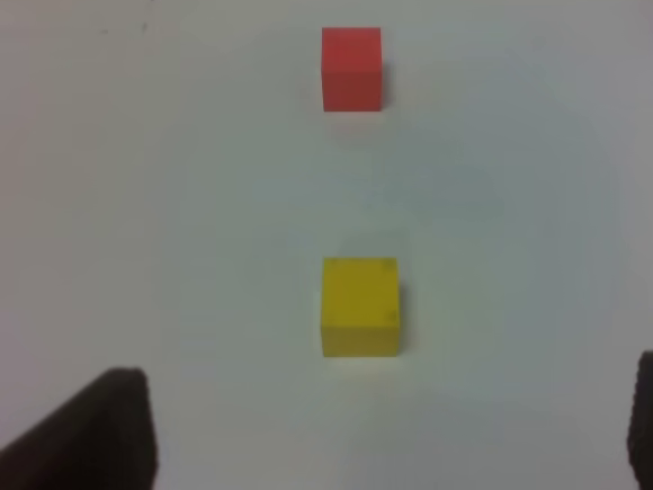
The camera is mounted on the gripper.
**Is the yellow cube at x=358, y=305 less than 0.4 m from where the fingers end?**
Yes

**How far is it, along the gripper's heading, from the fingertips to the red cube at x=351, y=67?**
Around 0.344 m

